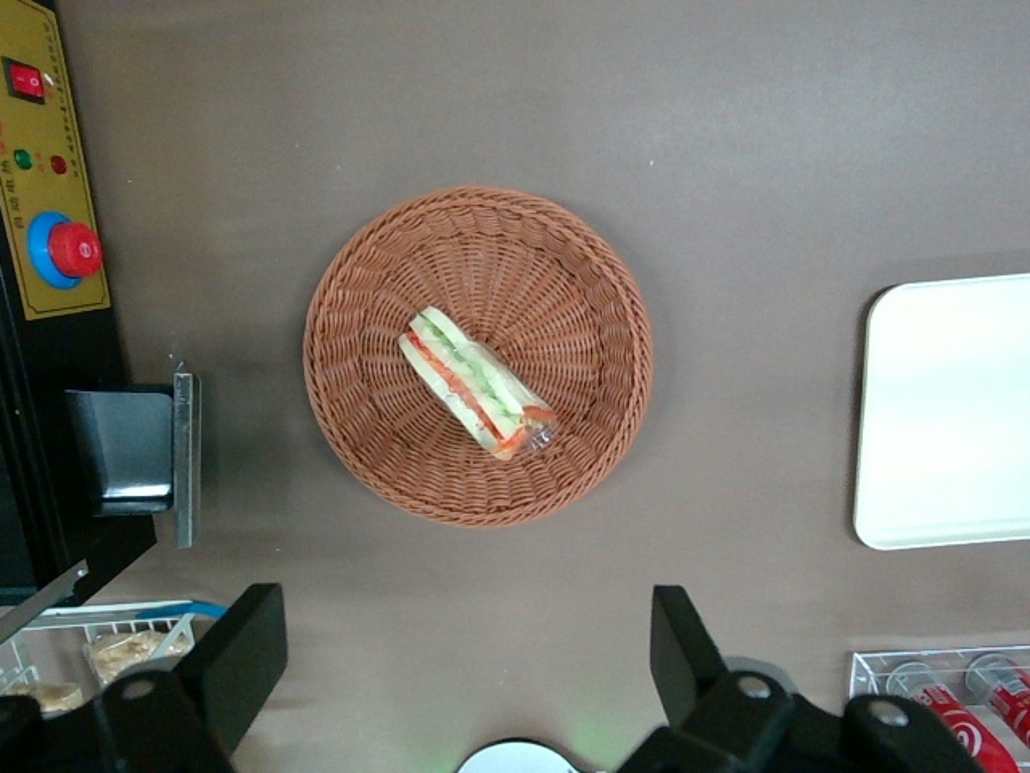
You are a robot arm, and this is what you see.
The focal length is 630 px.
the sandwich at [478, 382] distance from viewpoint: 19 in
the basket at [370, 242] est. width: 11 in
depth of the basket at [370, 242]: 20 in
